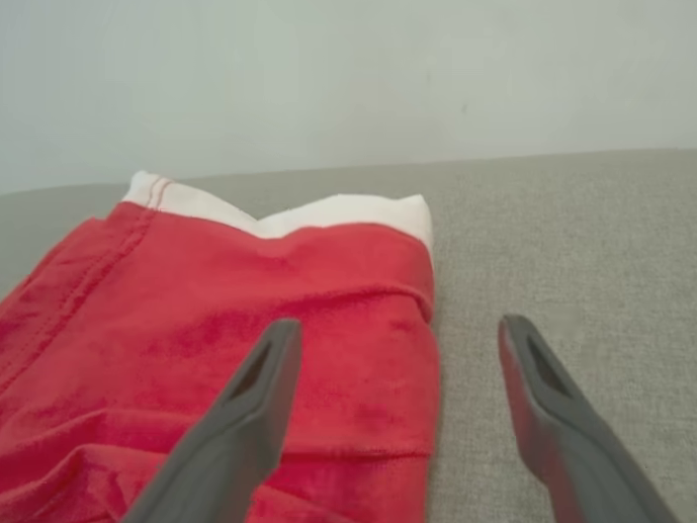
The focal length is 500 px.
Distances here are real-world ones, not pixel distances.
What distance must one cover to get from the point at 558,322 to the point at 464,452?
75mm

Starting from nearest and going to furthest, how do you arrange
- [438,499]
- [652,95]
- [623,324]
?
1. [438,499]
2. [623,324]
3. [652,95]

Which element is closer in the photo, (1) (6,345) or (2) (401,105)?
(1) (6,345)

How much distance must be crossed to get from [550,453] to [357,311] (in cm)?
10.4

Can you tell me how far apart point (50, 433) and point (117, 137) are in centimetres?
60.5

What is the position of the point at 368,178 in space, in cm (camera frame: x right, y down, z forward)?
(1.6, -6.2, 38.3)

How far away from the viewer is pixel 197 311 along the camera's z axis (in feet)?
0.61

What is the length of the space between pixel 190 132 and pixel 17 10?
22.8 cm

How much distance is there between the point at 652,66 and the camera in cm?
45.2

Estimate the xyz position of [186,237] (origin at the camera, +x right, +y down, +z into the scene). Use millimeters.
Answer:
(-66, -9, 218)

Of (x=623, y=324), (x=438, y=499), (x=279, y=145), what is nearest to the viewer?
(x=438, y=499)

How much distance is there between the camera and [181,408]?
160 millimetres

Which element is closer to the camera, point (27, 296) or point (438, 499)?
point (438, 499)

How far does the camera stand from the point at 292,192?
38.1cm

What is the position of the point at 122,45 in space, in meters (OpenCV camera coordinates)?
(-0.250, -0.241, 0.621)

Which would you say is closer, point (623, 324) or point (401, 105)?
point (623, 324)

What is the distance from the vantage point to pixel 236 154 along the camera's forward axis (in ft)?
2.12

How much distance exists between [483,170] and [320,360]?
23.9 centimetres

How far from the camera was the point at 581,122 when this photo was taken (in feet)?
1.63

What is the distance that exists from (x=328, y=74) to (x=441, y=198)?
29.7 cm

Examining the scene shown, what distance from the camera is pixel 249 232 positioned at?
21.5 centimetres

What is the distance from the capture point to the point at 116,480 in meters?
0.13

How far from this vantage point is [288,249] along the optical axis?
0.20m
